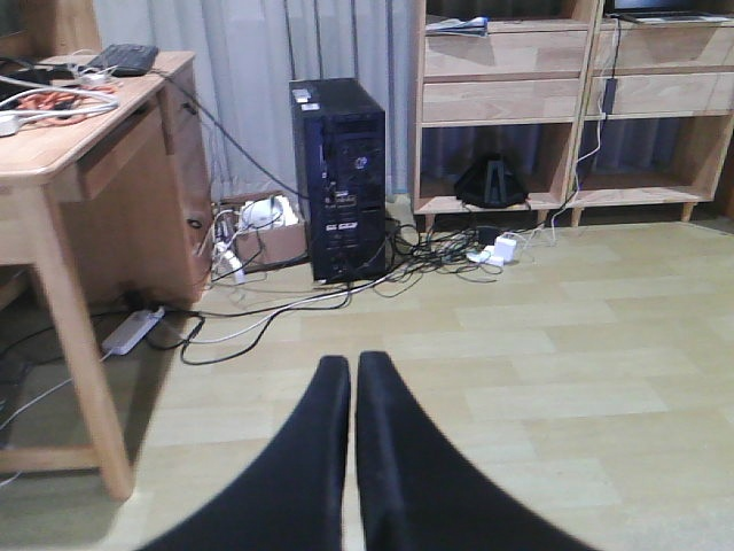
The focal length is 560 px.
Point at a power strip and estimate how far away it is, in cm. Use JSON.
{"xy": [120, 341], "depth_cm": 165.0}
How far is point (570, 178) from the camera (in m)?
2.199
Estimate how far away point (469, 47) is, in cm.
192.5
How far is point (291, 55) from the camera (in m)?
2.251
